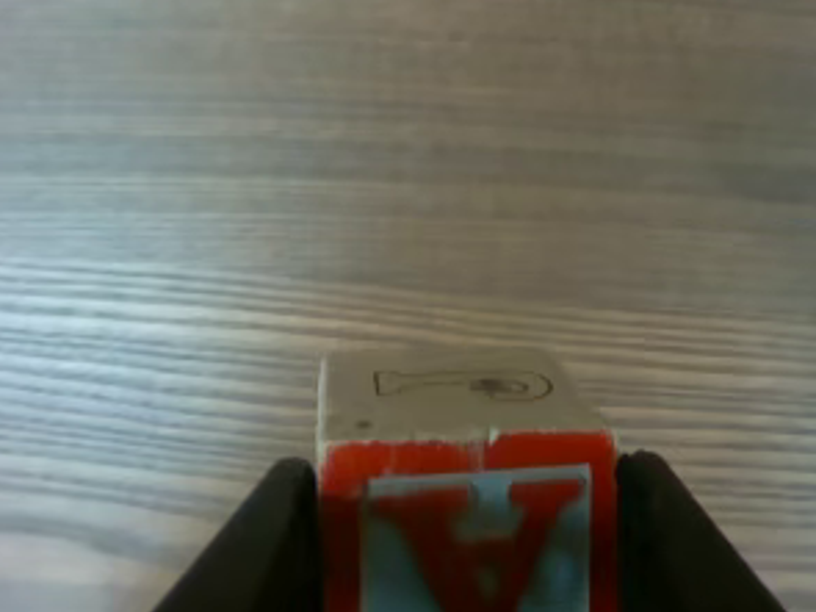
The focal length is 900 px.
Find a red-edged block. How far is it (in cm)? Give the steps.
Location: (463, 444)
Edges: (323, 521), (616, 516)
Size in the image = √((616 - 323)² + (521 - 516)²) = 293 px
Physical size ≈ 2.8 cm
Depth = focal length × physical size / size in the image = 900 × 2.8 / 293 = 8.6 cm
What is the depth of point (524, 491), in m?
0.084
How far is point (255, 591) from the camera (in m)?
0.068
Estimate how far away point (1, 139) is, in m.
0.298
